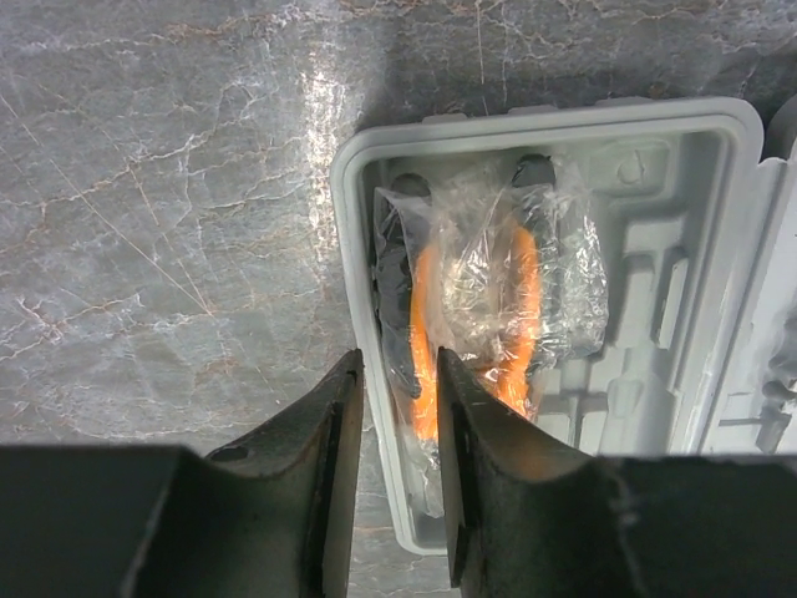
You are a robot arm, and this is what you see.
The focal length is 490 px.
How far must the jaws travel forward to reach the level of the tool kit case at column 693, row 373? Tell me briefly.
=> The tool kit case at column 693, row 373 is 0.5 inches ahead.
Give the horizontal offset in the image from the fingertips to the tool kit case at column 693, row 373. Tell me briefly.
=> 4.2 inches to the right, approximately.
